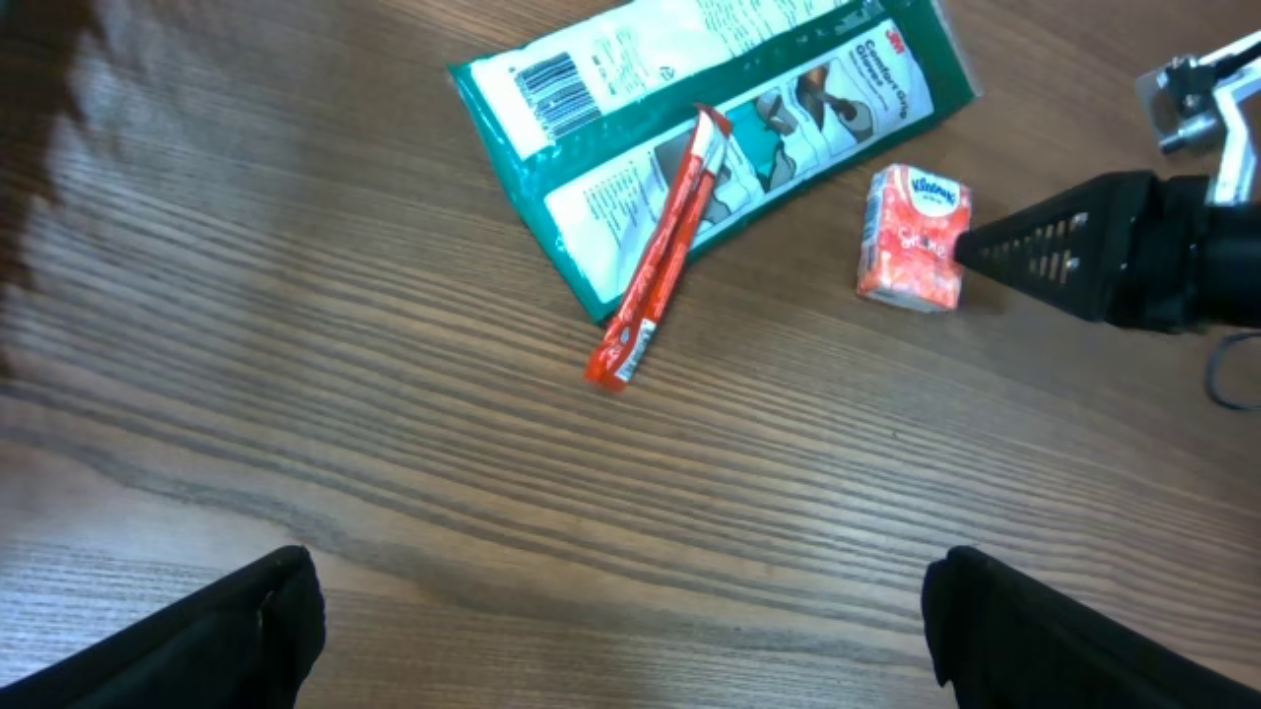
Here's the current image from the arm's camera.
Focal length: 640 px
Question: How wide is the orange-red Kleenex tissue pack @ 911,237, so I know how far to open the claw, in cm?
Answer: 5.0 centimeters

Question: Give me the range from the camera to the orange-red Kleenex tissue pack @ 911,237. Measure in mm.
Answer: It's roughly 350 millimeters from the lens.

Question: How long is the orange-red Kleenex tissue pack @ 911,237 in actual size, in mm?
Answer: Probably 75 millimeters.

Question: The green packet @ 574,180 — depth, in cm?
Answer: The camera is 31.2 centimeters from the green packet @ 574,180.

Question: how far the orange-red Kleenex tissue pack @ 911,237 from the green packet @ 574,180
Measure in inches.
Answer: 7.3 inches or so.

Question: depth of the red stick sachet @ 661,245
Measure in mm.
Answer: Close to 313 millimeters.

